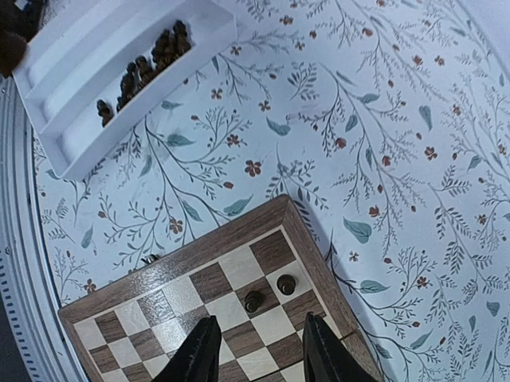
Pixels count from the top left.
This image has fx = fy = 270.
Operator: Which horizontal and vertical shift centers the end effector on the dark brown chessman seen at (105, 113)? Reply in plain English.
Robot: Adjust 0.176 metres to the left and 0.050 metres up.
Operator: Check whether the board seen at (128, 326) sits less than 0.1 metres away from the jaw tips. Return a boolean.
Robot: False
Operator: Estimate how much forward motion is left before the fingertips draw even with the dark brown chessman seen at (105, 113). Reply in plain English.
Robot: The dark brown chessman seen at (105, 113) is 0.225 metres ahead.
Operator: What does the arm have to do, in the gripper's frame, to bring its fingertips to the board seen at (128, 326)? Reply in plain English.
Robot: The TCP reaches the board seen at (128, 326) after a tool-frame translation of 0.126 metres to the left, 0.130 metres down and 0.083 metres forward.
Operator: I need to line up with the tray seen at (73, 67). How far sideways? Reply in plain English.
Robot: Around 0.258 metres to the left.
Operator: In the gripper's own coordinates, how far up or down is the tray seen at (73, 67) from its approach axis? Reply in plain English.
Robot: Just 0.116 metres up.
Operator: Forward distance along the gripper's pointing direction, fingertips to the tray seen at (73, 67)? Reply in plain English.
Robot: 0.282 metres.
